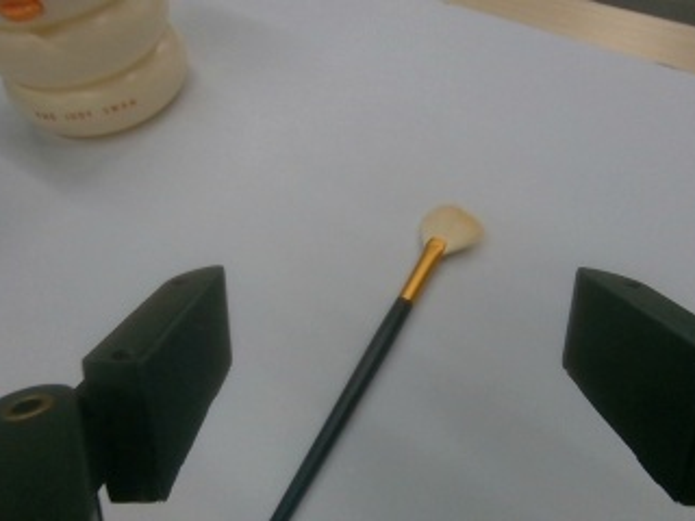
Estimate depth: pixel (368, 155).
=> approx. 25.8 centimeters
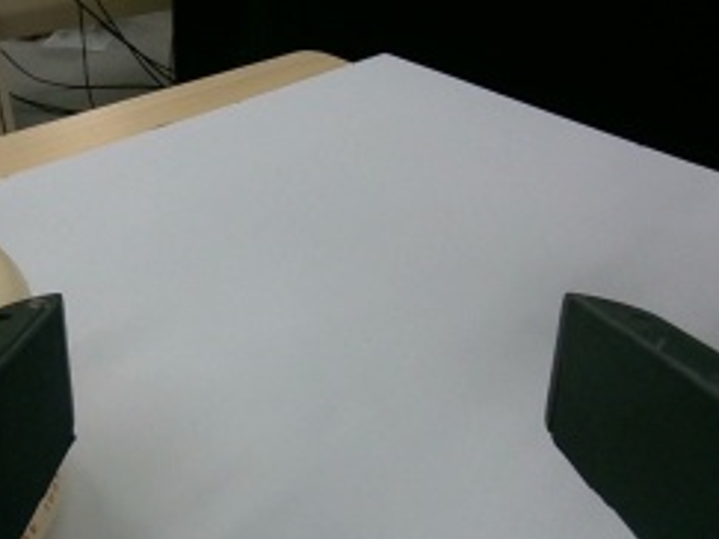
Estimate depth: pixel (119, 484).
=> approx. 22.8 centimeters
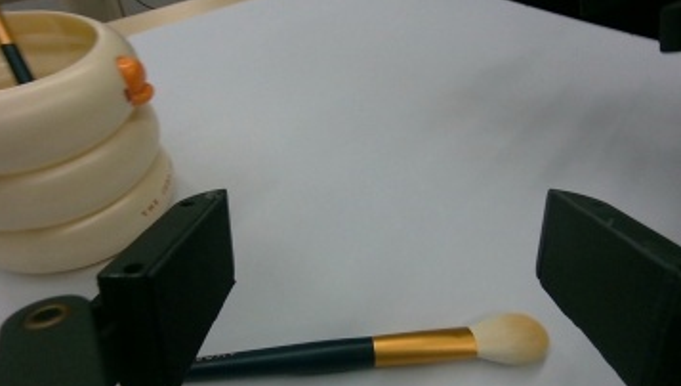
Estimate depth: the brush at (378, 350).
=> approx. 18.1 centimeters
